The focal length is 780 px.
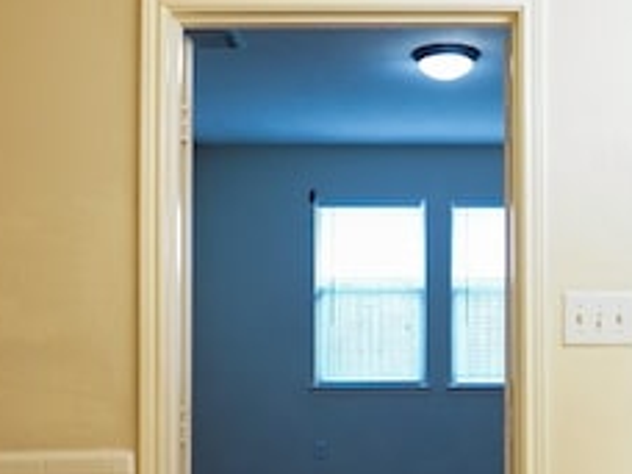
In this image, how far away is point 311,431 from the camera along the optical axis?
18.9 ft

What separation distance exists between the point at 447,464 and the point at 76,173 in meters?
4.36

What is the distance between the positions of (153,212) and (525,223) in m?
0.79

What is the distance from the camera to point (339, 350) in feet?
19.3

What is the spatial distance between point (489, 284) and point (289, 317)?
1.50 metres

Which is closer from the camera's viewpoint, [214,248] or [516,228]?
[516,228]

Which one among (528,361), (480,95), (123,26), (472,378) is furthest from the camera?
(472,378)

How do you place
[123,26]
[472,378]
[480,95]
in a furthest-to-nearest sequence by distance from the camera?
[472,378], [480,95], [123,26]

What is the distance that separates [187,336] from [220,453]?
423 cm

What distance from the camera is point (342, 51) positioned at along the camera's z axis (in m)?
4.00

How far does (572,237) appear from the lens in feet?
5.33

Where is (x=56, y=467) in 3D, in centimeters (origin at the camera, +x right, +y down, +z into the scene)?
(-54, 50, 177)

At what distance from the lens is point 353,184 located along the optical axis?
19.5ft

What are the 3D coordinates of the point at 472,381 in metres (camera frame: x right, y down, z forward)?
(1.17, 1.08, 5.64)

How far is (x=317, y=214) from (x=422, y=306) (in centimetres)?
103

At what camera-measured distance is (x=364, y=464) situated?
567 cm

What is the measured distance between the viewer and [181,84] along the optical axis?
1.92 metres

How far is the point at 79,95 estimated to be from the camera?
6.17 feet

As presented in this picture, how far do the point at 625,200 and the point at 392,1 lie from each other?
656 millimetres

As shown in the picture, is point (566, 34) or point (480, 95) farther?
point (480, 95)

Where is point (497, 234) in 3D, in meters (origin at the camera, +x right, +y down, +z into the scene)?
(1.37, -0.02, 5.76)

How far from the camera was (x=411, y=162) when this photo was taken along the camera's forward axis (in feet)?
19.3

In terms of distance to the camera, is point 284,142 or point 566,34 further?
point 284,142
